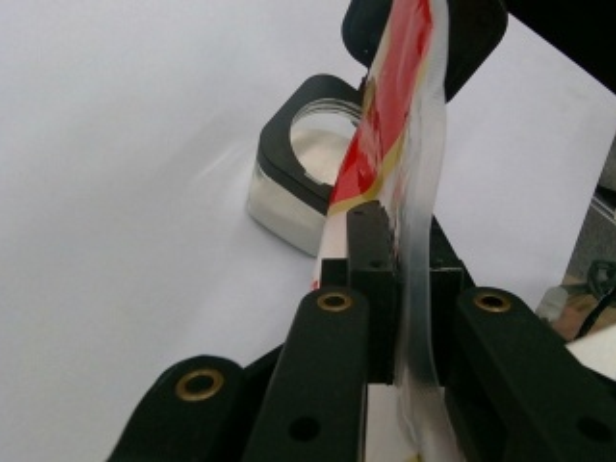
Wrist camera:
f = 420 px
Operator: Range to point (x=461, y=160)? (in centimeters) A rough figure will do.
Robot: 35 cm from the camera.
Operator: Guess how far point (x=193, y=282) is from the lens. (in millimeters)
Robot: It's 267 mm away.
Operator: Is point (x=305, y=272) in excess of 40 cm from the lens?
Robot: No.
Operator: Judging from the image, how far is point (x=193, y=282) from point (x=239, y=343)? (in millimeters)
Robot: My estimate is 48 mm.
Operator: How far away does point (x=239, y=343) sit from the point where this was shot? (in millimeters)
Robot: It's 260 mm away.
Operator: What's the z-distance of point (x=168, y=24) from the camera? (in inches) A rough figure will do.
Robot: About 13 in from the camera.
